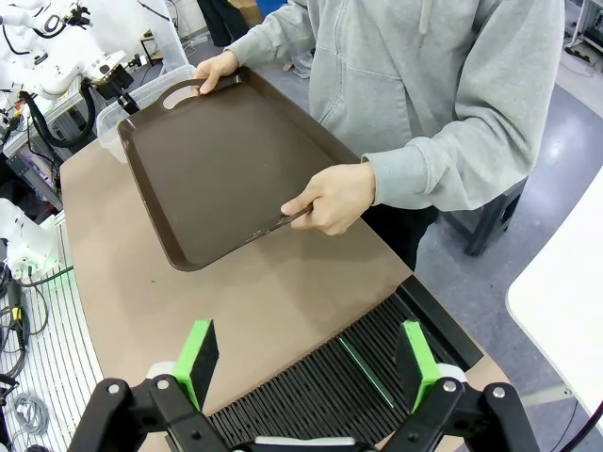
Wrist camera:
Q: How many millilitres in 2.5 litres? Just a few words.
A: 2500 millilitres
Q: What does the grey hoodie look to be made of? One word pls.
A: Fabric
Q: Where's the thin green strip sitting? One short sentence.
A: It's in the black ribbed holder on the table.
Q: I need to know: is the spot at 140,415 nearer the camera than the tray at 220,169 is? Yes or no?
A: yes
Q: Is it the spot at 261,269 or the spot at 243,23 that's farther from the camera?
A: the spot at 243,23
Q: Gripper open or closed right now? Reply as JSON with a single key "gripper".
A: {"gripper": "open"}
